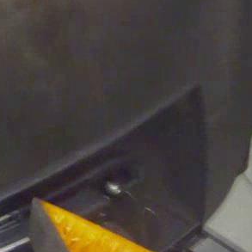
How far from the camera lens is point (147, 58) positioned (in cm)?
44.5

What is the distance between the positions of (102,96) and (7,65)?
0.15 meters

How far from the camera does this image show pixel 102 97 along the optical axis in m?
0.41

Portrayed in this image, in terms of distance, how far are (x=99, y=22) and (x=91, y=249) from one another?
332mm

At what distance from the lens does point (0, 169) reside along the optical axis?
0.34m

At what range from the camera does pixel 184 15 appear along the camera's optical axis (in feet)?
1.60

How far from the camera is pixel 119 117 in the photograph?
1.456ft

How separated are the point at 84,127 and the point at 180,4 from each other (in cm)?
30.8

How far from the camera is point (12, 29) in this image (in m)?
0.28

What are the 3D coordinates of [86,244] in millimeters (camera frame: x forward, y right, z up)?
(114, -11, -58)

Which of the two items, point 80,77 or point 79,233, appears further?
point 80,77

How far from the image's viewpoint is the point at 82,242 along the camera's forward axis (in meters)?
0.12

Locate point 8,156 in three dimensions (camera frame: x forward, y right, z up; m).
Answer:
(0.338, -0.149, -0.046)

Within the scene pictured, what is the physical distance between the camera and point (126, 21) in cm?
39.5

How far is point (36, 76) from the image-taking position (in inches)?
12.80

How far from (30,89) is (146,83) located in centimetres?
20.4

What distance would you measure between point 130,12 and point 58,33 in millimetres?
133

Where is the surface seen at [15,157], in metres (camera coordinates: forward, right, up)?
(0.347, -0.141, -0.049)

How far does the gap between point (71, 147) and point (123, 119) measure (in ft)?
0.33
